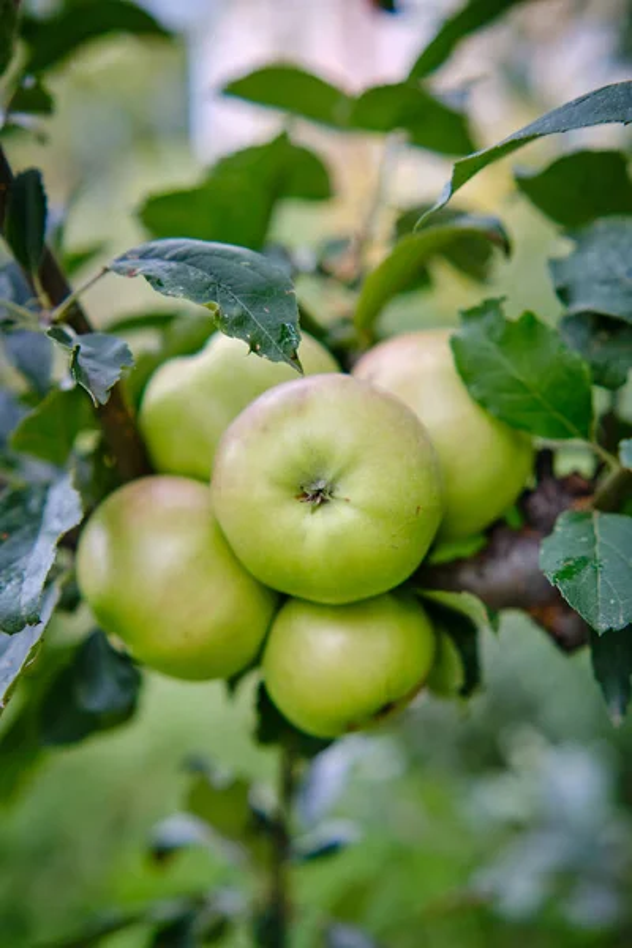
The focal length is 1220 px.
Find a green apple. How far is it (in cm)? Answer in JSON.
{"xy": [327, 489], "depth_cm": 36.5}
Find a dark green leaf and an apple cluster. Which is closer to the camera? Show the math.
Dark green leaf: at (239, 195), depth ≈ 47.3 cm
Apple cluster: at (299, 523), depth ≈ 36.5 cm
Comparison: 36.5 < 47.3
Answer: apple cluster
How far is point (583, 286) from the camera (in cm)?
41.4
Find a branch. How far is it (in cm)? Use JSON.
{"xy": [522, 563], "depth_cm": 40.6}
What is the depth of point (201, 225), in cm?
47.9
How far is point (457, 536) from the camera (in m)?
0.409
